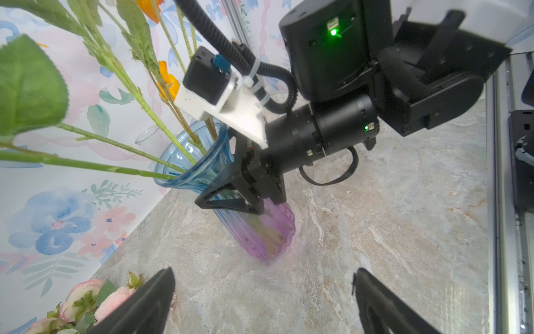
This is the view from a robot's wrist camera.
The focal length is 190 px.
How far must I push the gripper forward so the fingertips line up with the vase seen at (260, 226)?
~16.1 cm.

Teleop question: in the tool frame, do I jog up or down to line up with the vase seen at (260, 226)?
Down.

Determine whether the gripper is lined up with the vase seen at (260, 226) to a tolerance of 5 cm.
No.

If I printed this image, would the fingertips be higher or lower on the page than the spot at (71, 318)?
Higher.

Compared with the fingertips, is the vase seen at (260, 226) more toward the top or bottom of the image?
Top.

